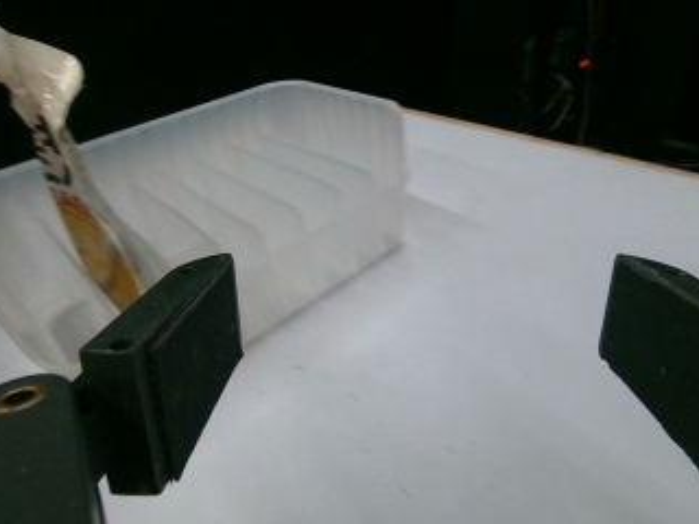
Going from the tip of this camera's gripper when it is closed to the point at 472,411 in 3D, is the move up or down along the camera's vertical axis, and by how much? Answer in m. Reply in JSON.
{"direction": "down", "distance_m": 0.062}

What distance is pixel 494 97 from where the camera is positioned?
1453 millimetres

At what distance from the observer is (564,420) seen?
8.03 inches

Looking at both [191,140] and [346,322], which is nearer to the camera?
[346,322]

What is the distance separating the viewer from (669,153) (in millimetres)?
1594

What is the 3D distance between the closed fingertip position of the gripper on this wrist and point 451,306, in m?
0.166

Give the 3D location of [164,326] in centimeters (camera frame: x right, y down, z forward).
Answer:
(-2.7, 0.9, 7.1)

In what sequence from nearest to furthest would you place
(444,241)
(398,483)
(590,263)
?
1. (398,483)
2. (590,263)
3. (444,241)

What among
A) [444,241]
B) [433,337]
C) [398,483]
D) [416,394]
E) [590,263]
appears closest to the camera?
[398,483]

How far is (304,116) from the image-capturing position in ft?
1.189

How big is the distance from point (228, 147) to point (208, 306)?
0.291m

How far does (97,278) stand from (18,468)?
19.7cm

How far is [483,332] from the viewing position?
25.2 cm

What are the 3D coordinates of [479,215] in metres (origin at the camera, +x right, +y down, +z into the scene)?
(0.097, -0.035, 0.346)

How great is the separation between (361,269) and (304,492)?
0.144m

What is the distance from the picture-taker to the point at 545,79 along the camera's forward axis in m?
1.703

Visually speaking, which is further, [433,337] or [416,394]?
[433,337]

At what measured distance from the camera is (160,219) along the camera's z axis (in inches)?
12.91

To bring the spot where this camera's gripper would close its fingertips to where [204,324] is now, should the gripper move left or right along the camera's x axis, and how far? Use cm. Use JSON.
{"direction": "left", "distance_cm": 4.0}

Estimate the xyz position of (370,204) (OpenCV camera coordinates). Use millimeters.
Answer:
(13, -34, 279)

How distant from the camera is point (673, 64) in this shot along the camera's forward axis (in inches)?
53.98

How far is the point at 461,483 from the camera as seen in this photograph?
189 mm

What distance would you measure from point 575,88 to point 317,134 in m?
1.699

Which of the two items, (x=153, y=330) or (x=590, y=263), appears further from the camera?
(x=590, y=263)

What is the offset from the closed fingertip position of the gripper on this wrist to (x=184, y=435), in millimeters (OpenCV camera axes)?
(-41, 20, -37)

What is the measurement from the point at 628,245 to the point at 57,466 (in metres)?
0.325

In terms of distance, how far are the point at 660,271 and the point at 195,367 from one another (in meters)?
0.083
